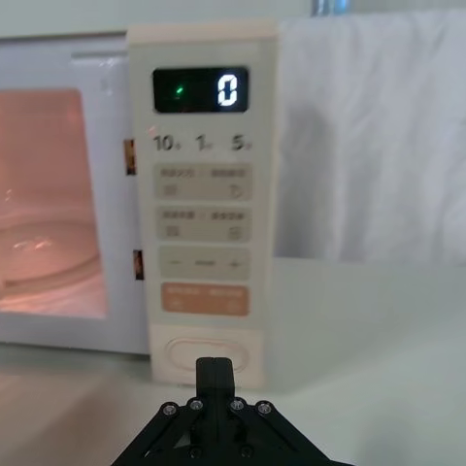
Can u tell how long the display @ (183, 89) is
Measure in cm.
Along its longest axis, the display @ (183, 89) measures 5.1 centimeters.

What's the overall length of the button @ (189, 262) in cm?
From one end to the other, the button @ (189, 262) is roughly 5.8 centimeters.

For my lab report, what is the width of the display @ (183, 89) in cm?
From the image, the width of the display @ (183, 89) is estimated at 2.2 centimeters.

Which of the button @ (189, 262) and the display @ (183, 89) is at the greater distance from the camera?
Between the button @ (189, 262) and the display @ (183, 89), the greater distance from the camera belongs to the button.

